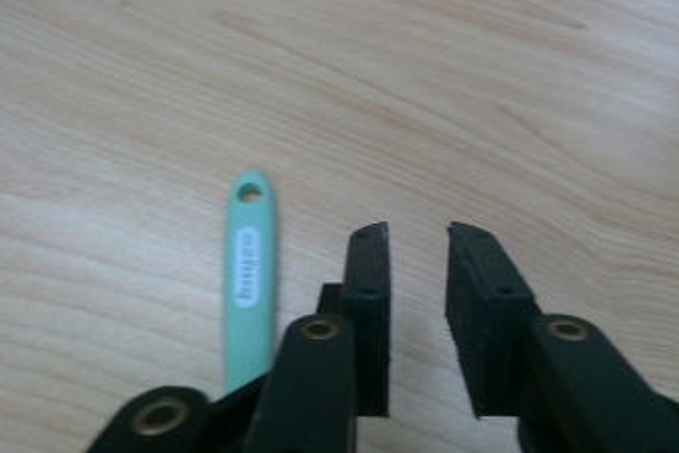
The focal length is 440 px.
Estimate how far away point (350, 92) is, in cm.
16.3
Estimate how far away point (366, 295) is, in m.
0.076
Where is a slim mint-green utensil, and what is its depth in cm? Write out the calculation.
Pixel: (251, 271)
Edge pixels: (224, 282), (277, 282)
Size in pixels = 277 - 224 = 53 px
Actual size ≈ 1.5 cm
Depth = focal length · actual size / size in pixels = 440 · 1.5 / 53 = 12.5 cm
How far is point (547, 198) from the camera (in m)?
0.154
